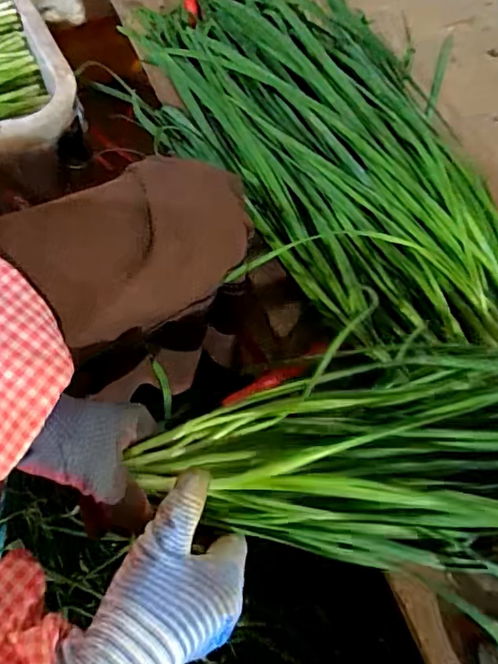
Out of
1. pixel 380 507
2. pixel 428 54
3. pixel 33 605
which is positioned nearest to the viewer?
pixel 33 605

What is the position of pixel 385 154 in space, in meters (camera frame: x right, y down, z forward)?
(0.122, -0.164, 0.473)

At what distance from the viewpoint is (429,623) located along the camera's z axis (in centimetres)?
39.0

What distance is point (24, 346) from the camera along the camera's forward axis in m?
0.32

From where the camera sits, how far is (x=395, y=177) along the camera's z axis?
18.33 inches

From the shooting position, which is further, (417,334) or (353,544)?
(417,334)

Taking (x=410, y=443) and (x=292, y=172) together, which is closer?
(x=410, y=443)

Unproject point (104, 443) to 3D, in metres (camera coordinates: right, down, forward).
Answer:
(-0.099, 0.073, 0.343)

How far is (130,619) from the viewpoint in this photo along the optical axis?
29.1 centimetres

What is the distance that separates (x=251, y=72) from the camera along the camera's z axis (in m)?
0.50

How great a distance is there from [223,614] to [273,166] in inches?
14.27

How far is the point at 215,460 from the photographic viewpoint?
362mm

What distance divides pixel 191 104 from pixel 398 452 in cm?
38.4

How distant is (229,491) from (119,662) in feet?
0.38

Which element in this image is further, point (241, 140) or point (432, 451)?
point (241, 140)

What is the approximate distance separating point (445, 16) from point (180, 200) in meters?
0.53

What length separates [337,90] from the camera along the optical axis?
48.7 cm

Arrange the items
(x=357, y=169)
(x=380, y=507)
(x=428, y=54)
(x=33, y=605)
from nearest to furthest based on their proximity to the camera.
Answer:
(x=33, y=605), (x=380, y=507), (x=357, y=169), (x=428, y=54)

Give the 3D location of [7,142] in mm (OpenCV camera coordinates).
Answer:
(-255, -200, 504)

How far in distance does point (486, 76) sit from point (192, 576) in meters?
0.65

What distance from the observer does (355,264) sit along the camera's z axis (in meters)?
0.44

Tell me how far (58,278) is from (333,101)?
1.015 feet

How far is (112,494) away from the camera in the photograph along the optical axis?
1.092ft
